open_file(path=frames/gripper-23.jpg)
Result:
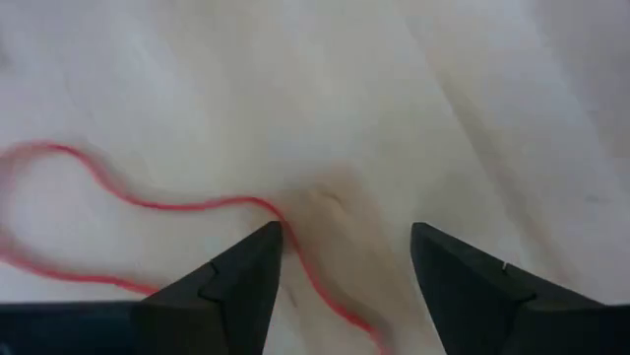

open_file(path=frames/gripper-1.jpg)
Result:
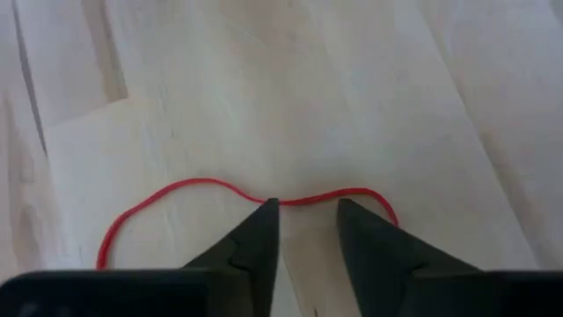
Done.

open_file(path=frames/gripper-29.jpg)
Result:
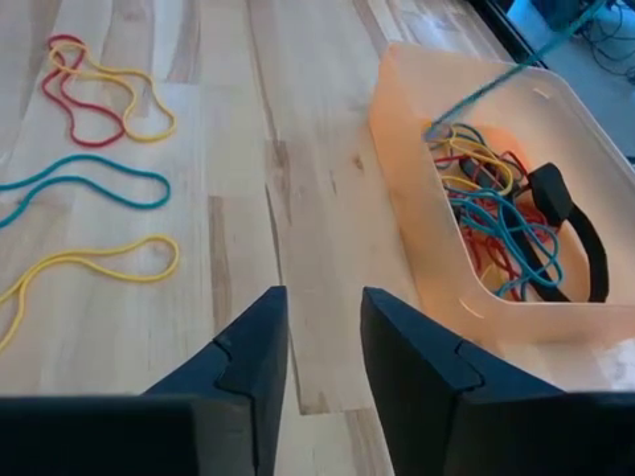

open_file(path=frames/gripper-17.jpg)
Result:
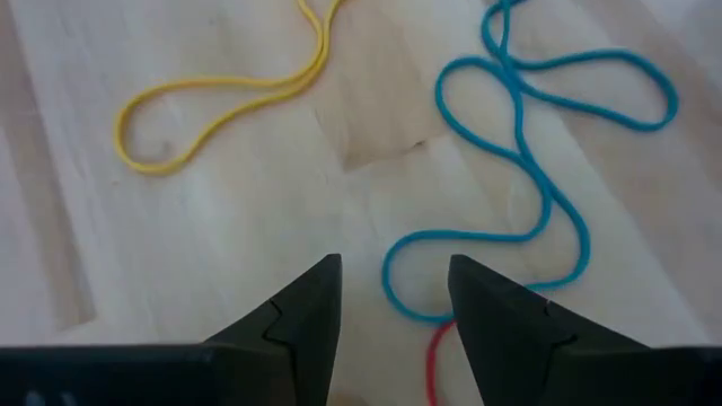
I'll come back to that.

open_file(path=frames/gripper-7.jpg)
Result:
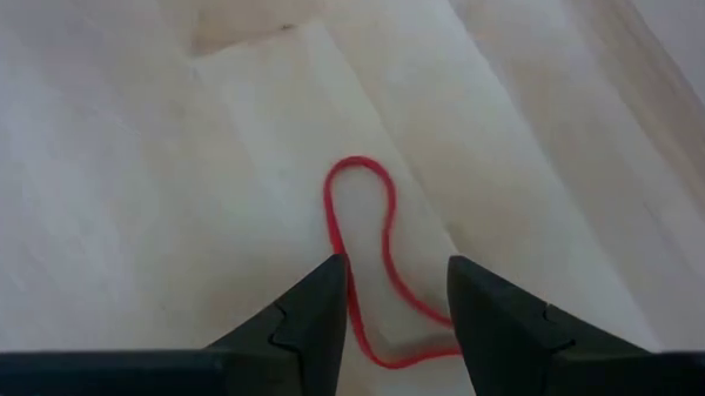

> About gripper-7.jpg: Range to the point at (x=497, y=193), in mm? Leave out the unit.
118
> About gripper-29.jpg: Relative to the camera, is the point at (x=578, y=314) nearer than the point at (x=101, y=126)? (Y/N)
Y
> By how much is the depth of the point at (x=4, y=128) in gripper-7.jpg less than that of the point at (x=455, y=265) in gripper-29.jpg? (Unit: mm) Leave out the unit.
159
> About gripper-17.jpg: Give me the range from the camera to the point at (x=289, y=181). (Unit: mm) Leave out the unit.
127
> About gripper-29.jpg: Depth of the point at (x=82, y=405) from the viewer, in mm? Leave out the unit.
33
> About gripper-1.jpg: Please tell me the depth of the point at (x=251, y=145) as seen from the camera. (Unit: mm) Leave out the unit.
118
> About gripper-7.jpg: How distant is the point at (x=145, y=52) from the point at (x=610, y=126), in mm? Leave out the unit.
151
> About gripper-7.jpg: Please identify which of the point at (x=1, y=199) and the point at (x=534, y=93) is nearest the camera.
point at (x=1, y=199)
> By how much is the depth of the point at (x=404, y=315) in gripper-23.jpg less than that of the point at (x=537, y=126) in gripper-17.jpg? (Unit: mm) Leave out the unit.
26
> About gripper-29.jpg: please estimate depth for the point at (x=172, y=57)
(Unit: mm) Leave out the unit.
389
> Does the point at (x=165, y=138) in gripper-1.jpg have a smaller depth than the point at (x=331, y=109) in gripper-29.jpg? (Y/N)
Y
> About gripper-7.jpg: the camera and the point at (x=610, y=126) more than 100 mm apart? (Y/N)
Y
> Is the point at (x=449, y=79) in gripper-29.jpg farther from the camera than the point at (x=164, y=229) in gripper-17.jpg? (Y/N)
Y
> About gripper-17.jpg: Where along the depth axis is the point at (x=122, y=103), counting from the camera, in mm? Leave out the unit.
130
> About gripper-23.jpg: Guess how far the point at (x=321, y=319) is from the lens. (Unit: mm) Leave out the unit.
115
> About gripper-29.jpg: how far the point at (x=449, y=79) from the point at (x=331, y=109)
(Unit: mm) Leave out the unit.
115
